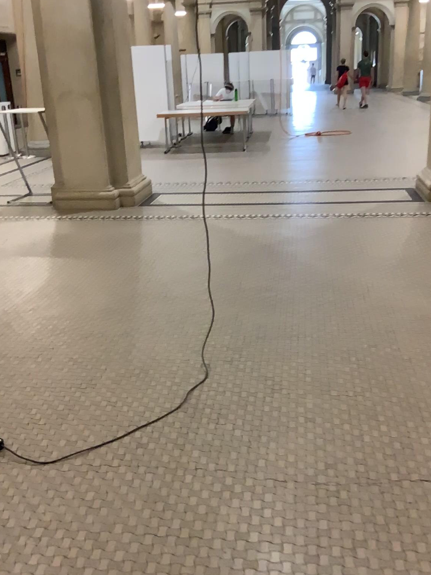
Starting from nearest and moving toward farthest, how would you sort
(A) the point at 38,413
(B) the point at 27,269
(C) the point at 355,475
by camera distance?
1. (C) the point at 355,475
2. (A) the point at 38,413
3. (B) the point at 27,269

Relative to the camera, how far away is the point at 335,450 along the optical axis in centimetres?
247

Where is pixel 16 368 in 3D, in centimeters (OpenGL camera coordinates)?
(-107, -43, -326)

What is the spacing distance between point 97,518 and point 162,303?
198 centimetres

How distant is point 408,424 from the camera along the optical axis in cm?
261

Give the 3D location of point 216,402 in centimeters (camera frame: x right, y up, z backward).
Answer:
(1, -54, -285)

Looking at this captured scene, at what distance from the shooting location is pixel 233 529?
2085mm

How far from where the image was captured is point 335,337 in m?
3.44

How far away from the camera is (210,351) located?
3.35 meters

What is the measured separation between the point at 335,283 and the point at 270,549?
2497 mm

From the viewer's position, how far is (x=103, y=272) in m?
4.69

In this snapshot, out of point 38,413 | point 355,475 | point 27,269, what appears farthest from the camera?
point 27,269

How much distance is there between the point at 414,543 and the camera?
199 centimetres

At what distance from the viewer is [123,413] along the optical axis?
280cm

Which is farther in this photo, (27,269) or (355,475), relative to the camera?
(27,269)

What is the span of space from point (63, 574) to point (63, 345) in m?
1.71

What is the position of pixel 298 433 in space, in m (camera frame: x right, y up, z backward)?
(0.35, -0.62, -2.59)

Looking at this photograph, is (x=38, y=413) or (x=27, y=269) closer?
(x=38, y=413)

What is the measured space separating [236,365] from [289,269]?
1550 millimetres

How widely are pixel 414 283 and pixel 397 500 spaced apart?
225 cm

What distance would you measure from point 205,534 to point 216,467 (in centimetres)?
36

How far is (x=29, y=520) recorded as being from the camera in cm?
217
